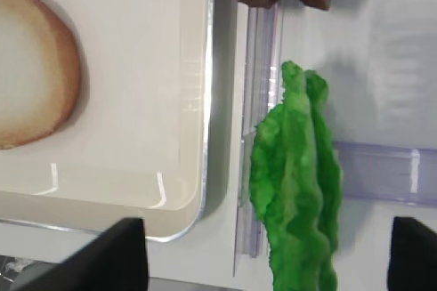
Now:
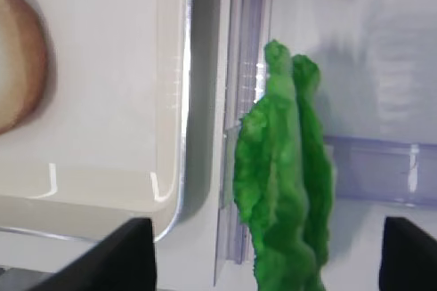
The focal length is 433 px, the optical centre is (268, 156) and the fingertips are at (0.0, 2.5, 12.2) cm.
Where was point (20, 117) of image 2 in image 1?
[56, 125]
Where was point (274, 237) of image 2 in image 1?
[295, 226]
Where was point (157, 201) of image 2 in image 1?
[180, 200]
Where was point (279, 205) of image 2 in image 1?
[300, 199]
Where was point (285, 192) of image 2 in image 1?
[304, 189]
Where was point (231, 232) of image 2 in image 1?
[247, 229]
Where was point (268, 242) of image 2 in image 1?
[290, 231]
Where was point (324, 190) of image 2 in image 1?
[334, 189]
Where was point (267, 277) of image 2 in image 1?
[282, 266]
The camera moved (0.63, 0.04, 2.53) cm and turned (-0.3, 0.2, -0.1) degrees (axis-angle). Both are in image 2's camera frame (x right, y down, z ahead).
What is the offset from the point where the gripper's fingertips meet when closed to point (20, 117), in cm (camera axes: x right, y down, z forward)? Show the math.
In image 1: (56, 125)
Lens distortion: small
Without the rotation = (56, 125) rotated by (0.3, -0.2, 0.1) degrees = (54, 122)
Parallax in x = 54 - 20 = 34 px
Pixels from centre = 54 - 268 = -214 px
Depth = (focal length * move right - pixels from centre * move ahead) / parallax = (433 * 0.63 - (-214) * 2.53) / 34 = (272.79 - (-541.42)) / 34 = 814.21 / 34 = 23.9 cm
Right of the camera = (x - centre x) * depth / focal length = (20 - 268) * 23.9 / 433 = -13.7 cm
Down from the camera = (y - centre y) * depth / focal length = (117 - 156) * 23.9 / 433 = -2.2 cm
Offset = (right, down, depth) - fingertips = (-13.7, -2.2, 23.9) - (0.0, 2.5, 12.2) = (-13.7, -4.7, 11.7) cm
Between the fingers? no
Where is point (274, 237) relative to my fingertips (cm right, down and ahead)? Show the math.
In image 1: (295, 226)
Lens distortion: small
Without the rotation = (295, 226) rotated by (0.3, -0.2, 0.1) degrees = (293, 224)
Parallax in x = 293 - 274 = 19 px
Pixels from centre = 293 - 268 = 25 px
Depth = (focal length * move right - pixels from centre * move ahead) / parallax = (433 * 0.63 - 25 * 2.53) / 19 = (272.79 - 63.25) / 19 = 209.54 / 19 = 11.0 cm
Right of the camera = (x - centre x) * depth / focal length = (274 - 268) * 11.0 / 433 = 0.2 cm
Down from the camera = (y - centre y) * depth / focal length = (237 - 156) * 11.0 / 433 = 2.1 cm
Offset = (right, down, depth) - fingertips = (0.2, 2.1, 11.0) - (0.0, 2.5, 12.2) = (0.2, -0.4, -1.2) cm
Between the fingers? yes
